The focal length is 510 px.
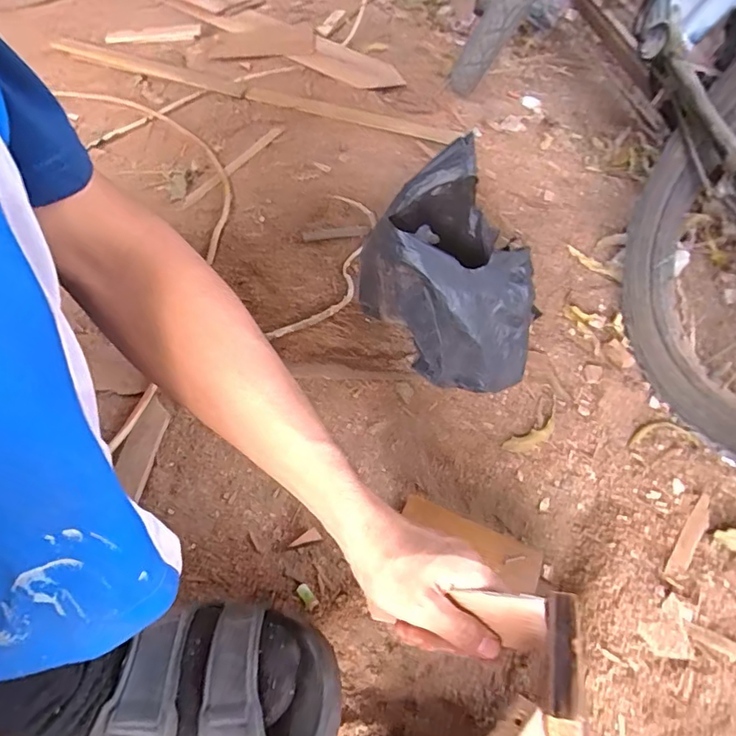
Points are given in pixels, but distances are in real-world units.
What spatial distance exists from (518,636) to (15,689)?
326mm

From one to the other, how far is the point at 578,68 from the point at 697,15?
2.942ft

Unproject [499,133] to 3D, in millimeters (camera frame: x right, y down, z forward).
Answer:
(277, -494, 1075)

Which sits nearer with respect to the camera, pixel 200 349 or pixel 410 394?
pixel 200 349

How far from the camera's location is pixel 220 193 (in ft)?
2.826

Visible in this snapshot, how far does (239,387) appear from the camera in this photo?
32.1 centimetres

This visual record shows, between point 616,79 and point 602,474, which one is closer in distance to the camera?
point 602,474

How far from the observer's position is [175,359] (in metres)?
0.315

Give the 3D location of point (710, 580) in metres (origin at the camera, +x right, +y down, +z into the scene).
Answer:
(0.333, 0.207, 0.498)

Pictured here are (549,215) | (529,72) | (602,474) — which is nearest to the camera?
(602,474)

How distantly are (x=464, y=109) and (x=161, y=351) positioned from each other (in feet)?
3.374

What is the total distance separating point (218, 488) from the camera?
0.528m

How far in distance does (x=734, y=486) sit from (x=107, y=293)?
0.652 meters

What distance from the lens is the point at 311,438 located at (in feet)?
1.127

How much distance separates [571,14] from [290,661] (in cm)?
200.7

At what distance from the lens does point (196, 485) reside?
0.533 metres

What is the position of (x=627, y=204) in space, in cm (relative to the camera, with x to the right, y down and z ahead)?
(45.8, -28.9, 90.4)

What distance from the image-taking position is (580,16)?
1.609 m

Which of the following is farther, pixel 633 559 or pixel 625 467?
pixel 625 467

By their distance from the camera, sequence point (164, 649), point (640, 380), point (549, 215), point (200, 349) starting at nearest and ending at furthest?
point (200, 349) < point (164, 649) < point (640, 380) < point (549, 215)

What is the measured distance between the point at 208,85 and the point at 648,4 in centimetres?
89.0

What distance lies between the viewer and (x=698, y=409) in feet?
1.925

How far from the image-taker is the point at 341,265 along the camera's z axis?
0.753 metres
